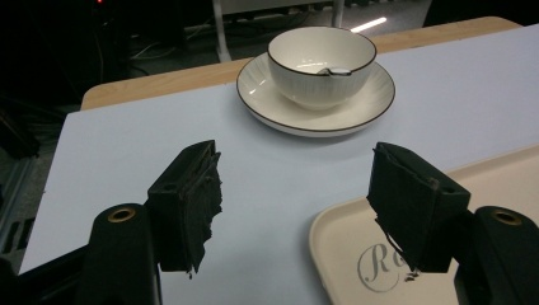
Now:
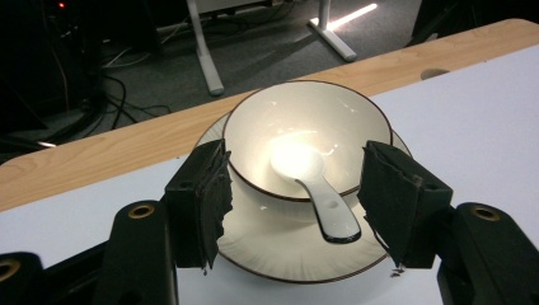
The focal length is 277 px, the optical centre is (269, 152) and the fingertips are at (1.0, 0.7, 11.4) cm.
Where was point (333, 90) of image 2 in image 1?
[342, 33]
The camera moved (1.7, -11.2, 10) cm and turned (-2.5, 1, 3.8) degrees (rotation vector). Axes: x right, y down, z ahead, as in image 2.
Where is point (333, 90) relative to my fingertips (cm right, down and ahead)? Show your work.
Match in image 1: (342, 33)
Lens distortion: small
With the camera's turn undone = (342, 33) rotated by (2.5, -1, -3.8) degrees = (330, 14)
Parallax in y = 14 - 90 = -76 px
Pixels from centre = 14 - 152 = -138 px
Depth = (focal length * move down - pixels from centre * move ahead) / parallax = (277 * (-11.2) - (-138) * 10) / (-76) = (-3102.4 - (-1380)) / (-76) = -1722.4 / (-76) = 22.7 cm
Right of the camera = (x - centre x) * depth / focal length = (333 - 269) * 22.7 / 277 = 5.2 cm
Down from the camera = (y - centre y) * depth / focal length = (90 - 152) * 22.7 / 277 = -5.1 cm
Offset = (right, down, depth) - fingertips = (5.2, -5.1, 22.7) - (1.0, 0.7, 11.4) = (4.2, -5.8, 11.3) cm
Would the fingertips close on that exact spot? no
